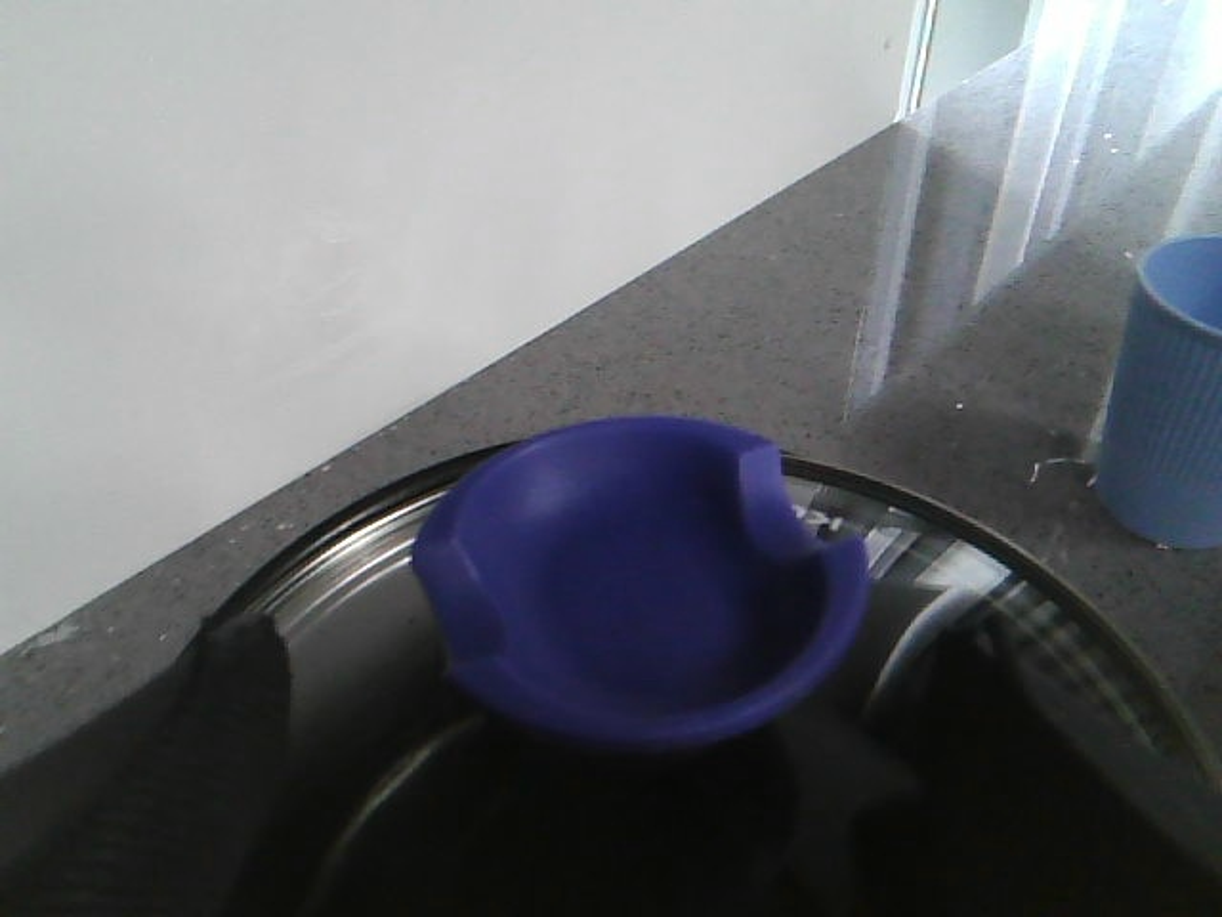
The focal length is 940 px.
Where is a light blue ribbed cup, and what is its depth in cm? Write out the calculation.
Location: (1159, 449)
Opposite edges: (1158, 247), (1158, 541)
Span in pixels = 541 − 247 = 294 px
Real span ≈ 11.7 cm
Depth = focal length × real span / span in pixels = 940 × 11.7 / 294 = 37.4 cm
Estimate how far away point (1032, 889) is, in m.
0.085
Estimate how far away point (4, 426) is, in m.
0.313
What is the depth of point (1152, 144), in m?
0.715
